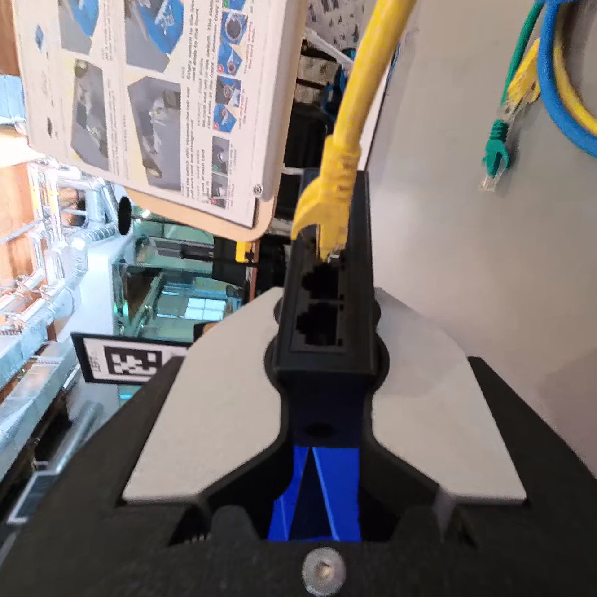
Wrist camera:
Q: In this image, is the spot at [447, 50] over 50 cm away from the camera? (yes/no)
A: No.
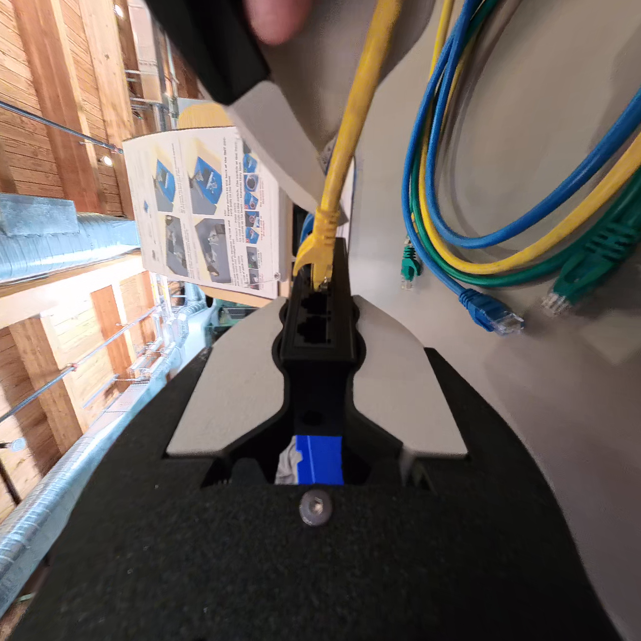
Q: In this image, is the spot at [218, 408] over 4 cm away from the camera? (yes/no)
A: Yes.
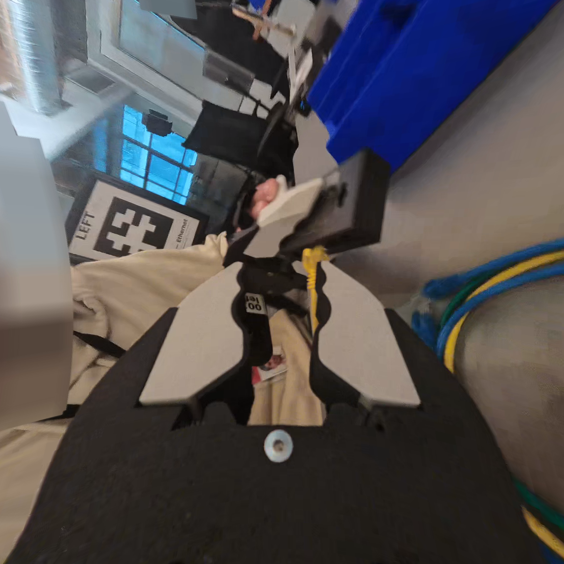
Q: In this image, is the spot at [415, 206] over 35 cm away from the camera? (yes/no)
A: No.
